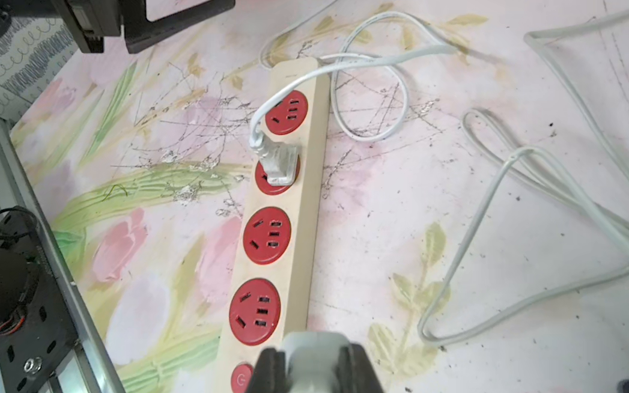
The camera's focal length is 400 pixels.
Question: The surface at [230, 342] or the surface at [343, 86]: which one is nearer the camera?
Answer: surface at [230, 342]

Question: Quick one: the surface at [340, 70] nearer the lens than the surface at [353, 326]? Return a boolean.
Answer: False

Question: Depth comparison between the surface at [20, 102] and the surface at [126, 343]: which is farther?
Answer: surface at [20, 102]

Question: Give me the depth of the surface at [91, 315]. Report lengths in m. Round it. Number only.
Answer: 0.37

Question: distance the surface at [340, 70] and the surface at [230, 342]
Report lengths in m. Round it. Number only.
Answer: 0.21

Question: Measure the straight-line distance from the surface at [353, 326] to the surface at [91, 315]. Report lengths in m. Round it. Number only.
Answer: 0.24

